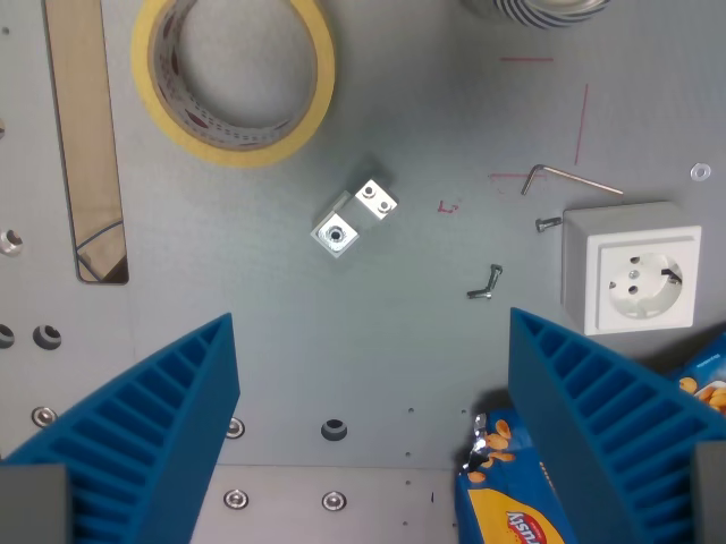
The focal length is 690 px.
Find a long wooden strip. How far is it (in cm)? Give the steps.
Location: (84, 136)
Edges: (60, 144), (113, 139)
Size in pixels = sqrt((113 - 60)^2 + (144 - 139)^2) = 53 px
Physical size ≈ 3.1 cm
Depth = focal length * physical size / size in pixels = 690 * 3.1 / 53 = 40.4 cm
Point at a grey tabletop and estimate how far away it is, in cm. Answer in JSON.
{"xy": [284, 340], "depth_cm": 45.1}
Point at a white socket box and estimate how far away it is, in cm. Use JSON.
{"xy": [629, 265], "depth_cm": 39.4}
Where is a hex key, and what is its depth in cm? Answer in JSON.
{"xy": [567, 176], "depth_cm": 40.8}
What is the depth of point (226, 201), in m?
0.412
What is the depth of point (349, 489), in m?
0.499
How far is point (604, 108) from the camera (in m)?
0.393
